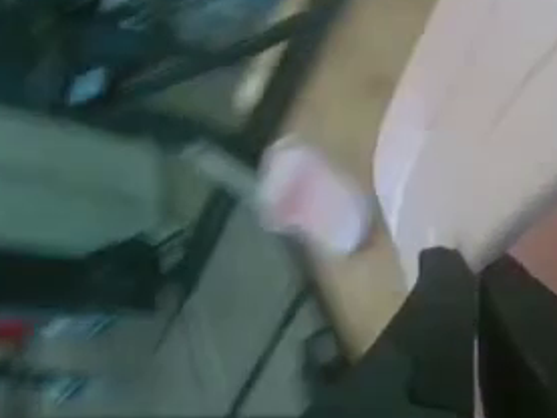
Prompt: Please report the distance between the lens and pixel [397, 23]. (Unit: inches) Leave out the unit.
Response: 28.6

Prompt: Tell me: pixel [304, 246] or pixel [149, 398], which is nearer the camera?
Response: pixel [304, 246]

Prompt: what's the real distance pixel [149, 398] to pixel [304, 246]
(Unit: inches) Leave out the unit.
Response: 95.8

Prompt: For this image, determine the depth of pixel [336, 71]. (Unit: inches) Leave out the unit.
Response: 32.9

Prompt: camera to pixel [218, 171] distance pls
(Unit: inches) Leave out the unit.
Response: 36.6

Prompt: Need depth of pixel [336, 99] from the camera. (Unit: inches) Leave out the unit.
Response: 32.3

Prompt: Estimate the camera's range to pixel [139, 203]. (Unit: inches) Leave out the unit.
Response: 135.6

